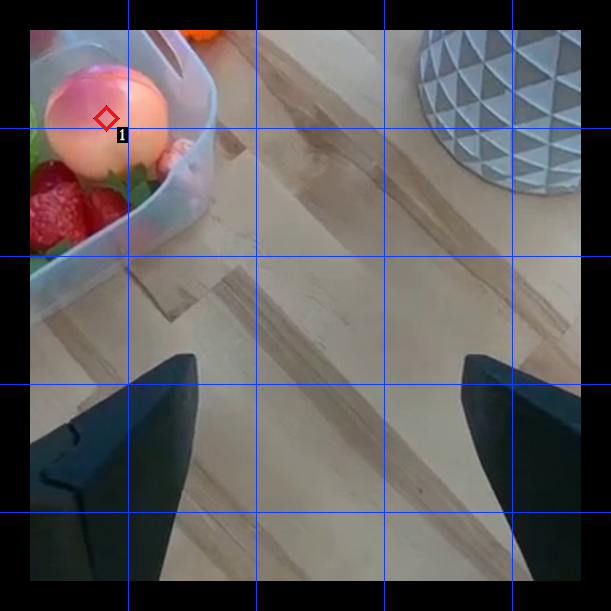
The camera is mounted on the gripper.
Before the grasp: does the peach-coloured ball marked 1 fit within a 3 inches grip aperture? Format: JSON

{"answer": true}

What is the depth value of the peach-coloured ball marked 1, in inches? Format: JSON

{"answer_in": 8.8}

